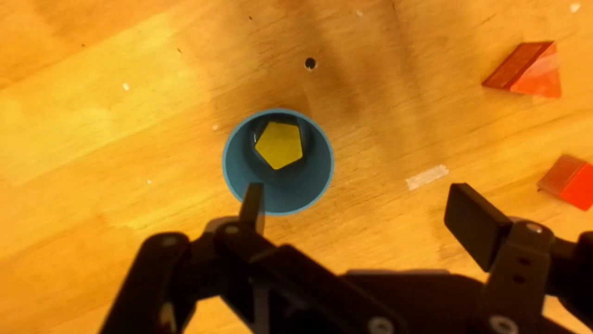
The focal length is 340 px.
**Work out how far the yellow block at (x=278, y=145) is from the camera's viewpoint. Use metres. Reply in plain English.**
Seen from the camera, the yellow block at (x=278, y=145) lies at a depth of 0.315 m.

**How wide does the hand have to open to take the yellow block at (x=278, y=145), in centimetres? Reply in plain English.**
The true width of the yellow block at (x=278, y=145) is 4.4 cm.

